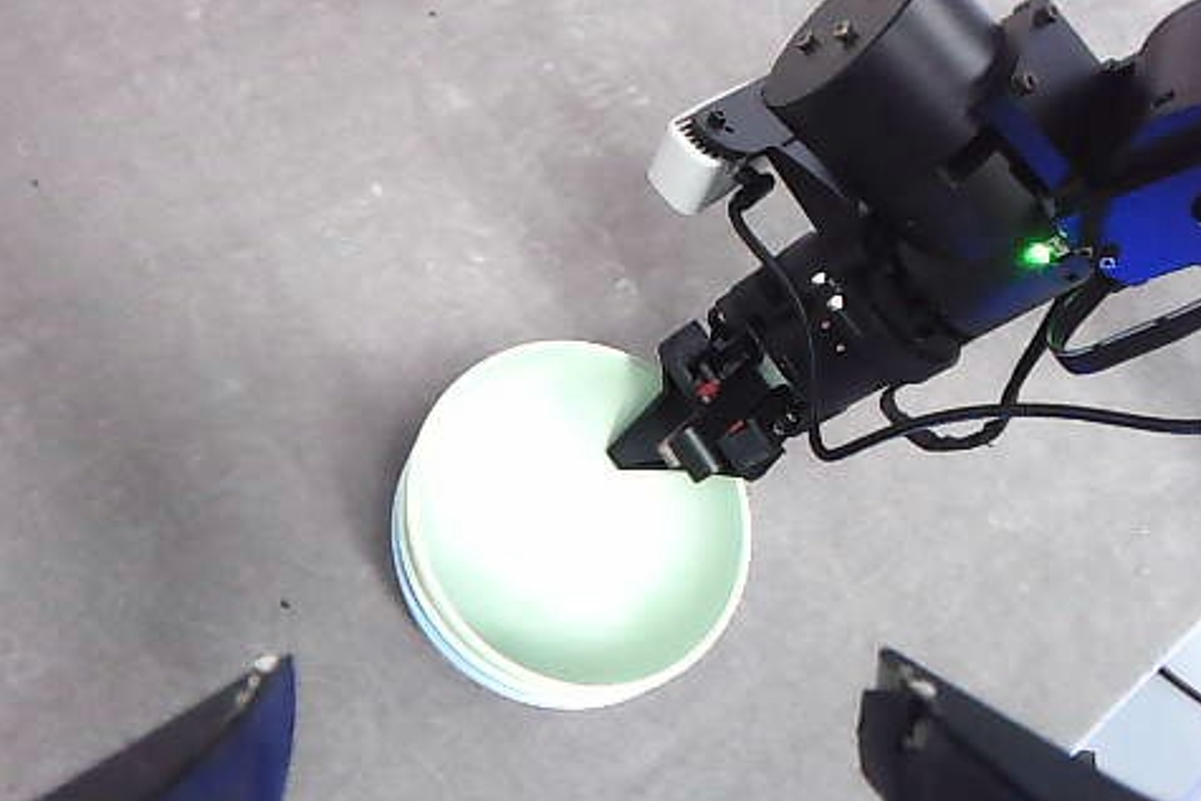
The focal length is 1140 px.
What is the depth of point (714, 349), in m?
0.43
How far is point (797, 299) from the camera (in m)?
0.39
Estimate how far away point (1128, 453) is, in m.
0.59
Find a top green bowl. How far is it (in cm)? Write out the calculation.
Position in the image: (570, 521)
Opposite edges: (451, 385), (674, 676)
Size in the image = √((674 − 451)² + (676 − 385)²) = 367 px
Physical size ≈ 14.7 cm
Depth = focal length × physical size / size in the image = 1140 × 14.7 / 367 = 45.7 cm
